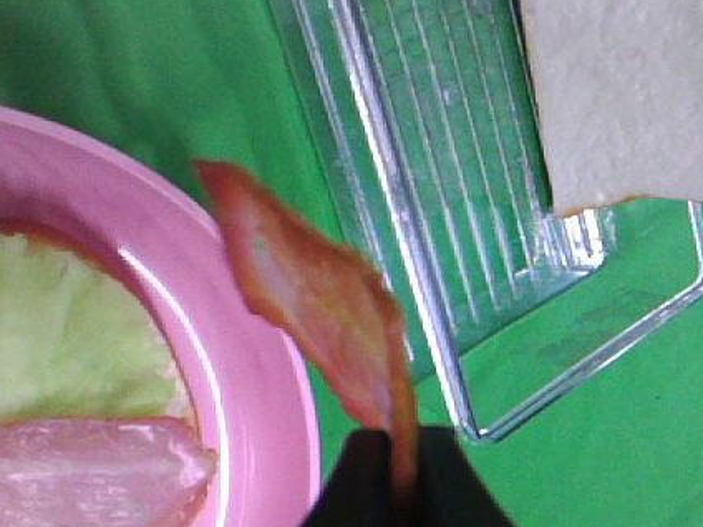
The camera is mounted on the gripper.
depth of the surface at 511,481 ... 32.8 centimetres
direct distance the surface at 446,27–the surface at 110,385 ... 17.1 centimetres
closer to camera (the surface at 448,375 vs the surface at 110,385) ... The surface at 110,385
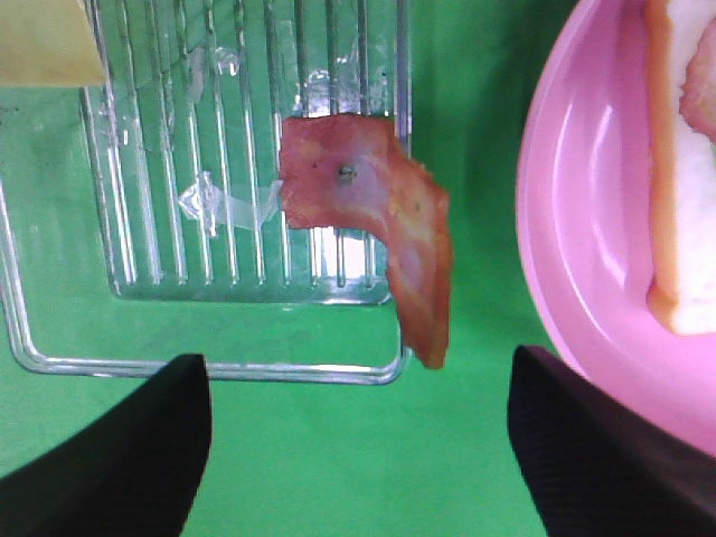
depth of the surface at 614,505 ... 7.8 centimetres
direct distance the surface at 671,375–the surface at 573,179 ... 8.2 centimetres
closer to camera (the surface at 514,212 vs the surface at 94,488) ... The surface at 94,488
